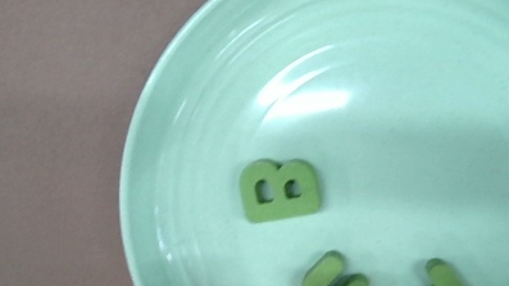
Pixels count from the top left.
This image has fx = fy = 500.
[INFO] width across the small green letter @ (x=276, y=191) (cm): 3.1
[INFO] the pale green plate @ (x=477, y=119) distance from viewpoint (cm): 19.1
